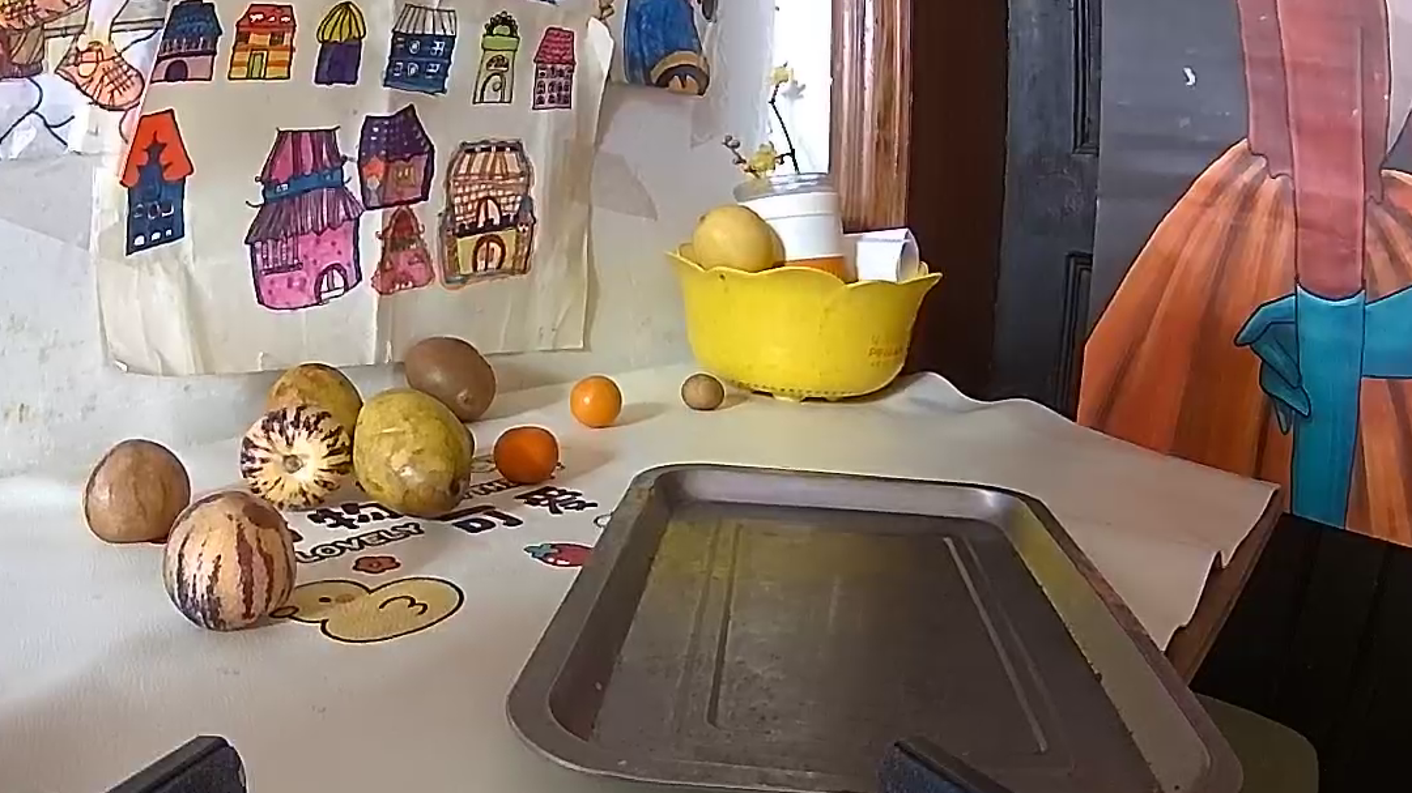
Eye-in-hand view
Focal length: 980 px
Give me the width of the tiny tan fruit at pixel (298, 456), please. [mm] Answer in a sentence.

The width across the tiny tan fruit at pixel (298, 456) works out to 53mm.

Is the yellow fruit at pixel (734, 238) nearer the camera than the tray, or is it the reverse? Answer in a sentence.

Looking at the yellow fruit at pixel (734, 238) and the tray, what sits nearer the lens is the tray.

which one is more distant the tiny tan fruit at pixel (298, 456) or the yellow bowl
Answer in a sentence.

Checking the tiny tan fruit at pixel (298, 456) against the yellow bowl, the farther from the camera turns out to be the yellow bowl.

